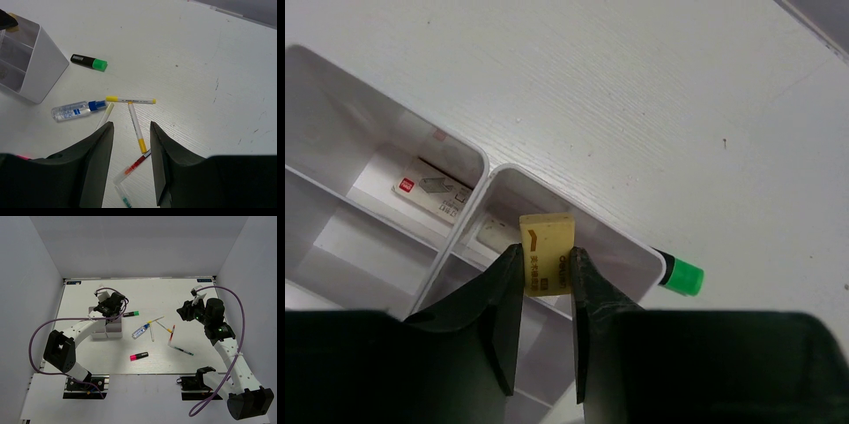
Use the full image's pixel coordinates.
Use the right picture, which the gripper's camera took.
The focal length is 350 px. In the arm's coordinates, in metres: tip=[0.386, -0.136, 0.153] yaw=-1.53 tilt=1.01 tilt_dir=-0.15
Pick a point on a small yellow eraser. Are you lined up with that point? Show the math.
Small yellow eraser: pixel (546, 233)
Spot straight below the gripper: (548, 254)
Error right in the picture ≈ -0.004 m
Error up in the picture ≈ 0.008 m
Picture right, in the arm's axes = (cos(yaw), sin(yaw)) = (cos(-1.53), sin(-1.53)) = (0.041, -0.999)
Picture up, in the arm's axes = (-sin(yaw), cos(yaw)) = (0.999, 0.041)
Move = error right × picture right + error up × picture up = -0.004 × (0.041, -0.999) + 0.008 × (0.999, 0.041) = (0.008, 0.004) m
Target = tip + move = (0.386, -0.136) + (0.008, 0.004) = (0.394, -0.132) m
Distance to move = √(0.008² + 0.004²) = 0.009 m
Lined up (within 0.02 m)? 0.009 < 0.02, so yes
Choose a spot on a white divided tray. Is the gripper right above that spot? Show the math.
White divided tray: pixel (616, 240)
Spot straight below the gripper: (548, 254)
Error right in the picture ≈ 0.037 m
Error up in the picture ≈ 0.007 m
Picture right, in the arm's axes = (cos(yaw), sin(yaw)) = (cos(-1.53), sin(-1.53)) = (0.041, -0.999)
Picture up, in the arm's axes = (-sin(yaw), cos(yaw)) = (0.999, 0.041)
Move = error right × picture right + error up × picture up = 0.037 × (0.041, -0.999) + 0.007 × (0.999, 0.041) = (0.009, -0.037) m
Target = tip + move = (0.386, -0.136) + (0.009, -0.037) = (0.395, -0.173) m
Distance to move = √(0.009² + (-0.037)²) = 0.038 m
Lined up (within 0.02 m)? 0.038 ≥ 0.02, so no
